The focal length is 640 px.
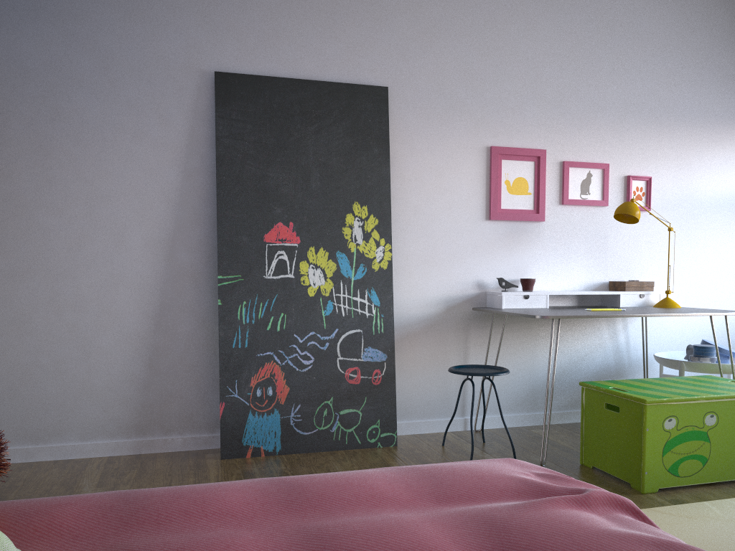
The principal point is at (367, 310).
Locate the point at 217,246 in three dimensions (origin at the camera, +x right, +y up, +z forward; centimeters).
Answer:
(-81, 34, 341)

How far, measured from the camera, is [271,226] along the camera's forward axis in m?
3.38

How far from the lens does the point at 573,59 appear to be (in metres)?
3.95

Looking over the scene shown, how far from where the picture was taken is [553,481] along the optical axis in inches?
61.9

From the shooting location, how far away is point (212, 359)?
3440mm

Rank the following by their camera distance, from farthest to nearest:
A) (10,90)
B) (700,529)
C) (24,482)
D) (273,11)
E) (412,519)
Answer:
(273,11) → (10,90) → (24,482) → (700,529) → (412,519)

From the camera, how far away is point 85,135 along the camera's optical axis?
3204 mm

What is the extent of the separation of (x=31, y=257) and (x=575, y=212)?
313cm

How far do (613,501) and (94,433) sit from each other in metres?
2.73

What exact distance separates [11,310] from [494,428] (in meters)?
2.76

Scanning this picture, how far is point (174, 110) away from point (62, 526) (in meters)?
2.58

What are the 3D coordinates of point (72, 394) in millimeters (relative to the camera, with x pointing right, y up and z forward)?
(-1512, -429, 3253)

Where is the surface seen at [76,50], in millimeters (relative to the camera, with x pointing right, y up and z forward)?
(-1452, 1297, 3171)

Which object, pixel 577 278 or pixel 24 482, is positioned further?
pixel 577 278

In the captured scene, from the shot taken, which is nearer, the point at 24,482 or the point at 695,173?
the point at 24,482

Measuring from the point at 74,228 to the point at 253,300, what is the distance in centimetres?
96

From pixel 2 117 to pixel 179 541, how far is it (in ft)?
9.12

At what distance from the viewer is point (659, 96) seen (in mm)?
4146

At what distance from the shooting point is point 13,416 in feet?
10.4

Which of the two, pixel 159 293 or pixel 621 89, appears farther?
pixel 621 89

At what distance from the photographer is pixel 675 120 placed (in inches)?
165

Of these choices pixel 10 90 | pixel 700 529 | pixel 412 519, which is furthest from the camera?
pixel 10 90

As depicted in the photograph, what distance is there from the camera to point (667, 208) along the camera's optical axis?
4.22 m
